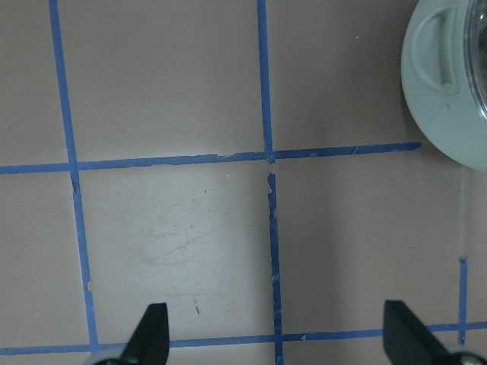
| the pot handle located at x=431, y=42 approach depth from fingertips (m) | 0.197 |
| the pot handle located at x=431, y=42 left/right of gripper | right |
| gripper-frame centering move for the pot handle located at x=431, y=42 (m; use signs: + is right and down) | (0.168, -0.175) |
